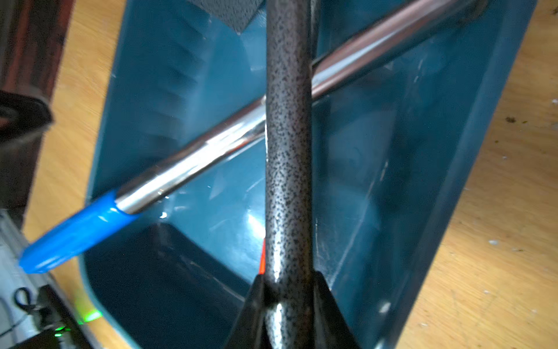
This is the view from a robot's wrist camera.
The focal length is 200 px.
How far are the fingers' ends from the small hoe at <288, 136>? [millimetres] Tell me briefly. Estimated at 66 mm.
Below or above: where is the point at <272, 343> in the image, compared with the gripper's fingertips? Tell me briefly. The point at <272, 343> appears below the gripper's fingertips in the image.
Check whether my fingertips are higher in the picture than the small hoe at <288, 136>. No.
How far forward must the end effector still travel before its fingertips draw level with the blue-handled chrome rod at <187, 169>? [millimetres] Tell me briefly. 52 mm forward.
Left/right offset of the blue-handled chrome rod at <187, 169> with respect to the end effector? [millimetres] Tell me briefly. Should be 63 mm to the left.
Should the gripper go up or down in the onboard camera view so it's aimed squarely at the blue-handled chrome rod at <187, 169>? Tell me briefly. Looks like up.
